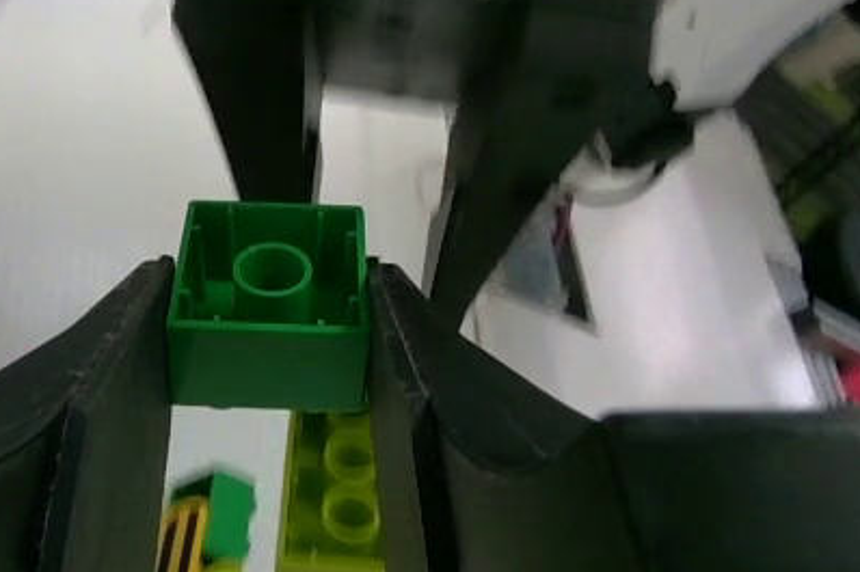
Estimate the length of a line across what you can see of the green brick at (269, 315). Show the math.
True size ≈ 3.6 cm
Edge pixels: (266, 407), (274, 206)
Apparent size = √((274 - 266)² + (407 - 206)²) = 201 px
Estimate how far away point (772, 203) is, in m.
1.041
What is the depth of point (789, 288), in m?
0.933
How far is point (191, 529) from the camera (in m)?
0.306
